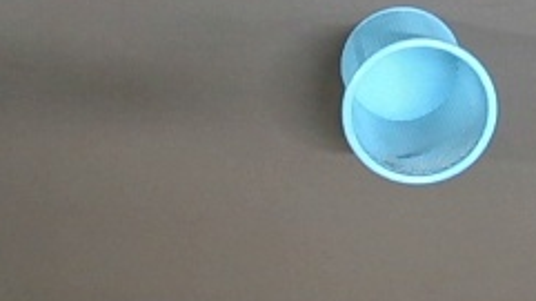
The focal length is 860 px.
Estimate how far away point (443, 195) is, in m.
0.62
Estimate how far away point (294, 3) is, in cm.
58.9
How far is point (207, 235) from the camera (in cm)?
63.2
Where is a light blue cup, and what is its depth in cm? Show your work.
Pixel: (421, 101)
Edges: (349, 38), (472, 161)
Span in pixels = sqrt((472 - 349)^2 + (161 - 38)^2) = 174 px
Actual span ≈ 11.6 cm
Distance = focal length * actual span / span in pixels = 860 * 11.6 / 174 = 57.3 cm
